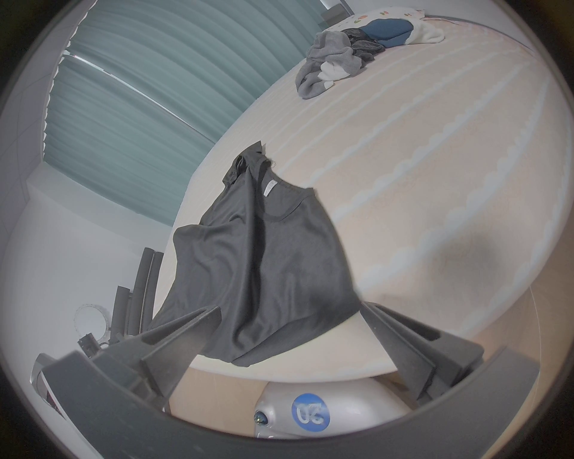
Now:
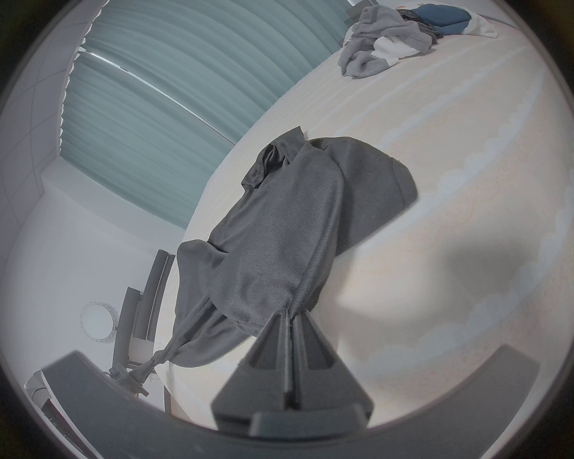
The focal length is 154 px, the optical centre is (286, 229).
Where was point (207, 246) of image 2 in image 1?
[199, 227]
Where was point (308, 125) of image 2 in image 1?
[267, 138]
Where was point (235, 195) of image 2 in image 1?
[218, 190]
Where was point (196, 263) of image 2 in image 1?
[190, 241]
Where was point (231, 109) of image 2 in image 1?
[211, 110]
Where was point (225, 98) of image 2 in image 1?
[205, 100]
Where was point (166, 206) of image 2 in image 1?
[150, 204]
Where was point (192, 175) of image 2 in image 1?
[174, 174]
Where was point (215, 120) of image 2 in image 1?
[196, 120]
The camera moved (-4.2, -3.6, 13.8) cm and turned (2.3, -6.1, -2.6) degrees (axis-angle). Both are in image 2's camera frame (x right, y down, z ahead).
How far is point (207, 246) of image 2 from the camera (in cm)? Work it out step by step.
Same point in image 1: (199, 227)
Lens distortion: too large to triangulate
Depth by eye ≈ 29.1 cm
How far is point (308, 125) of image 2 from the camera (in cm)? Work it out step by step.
Same point in image 1: (267, 138)
Lens distortion: too large to triangulate
Depth by eye ≈ 26.1 cm
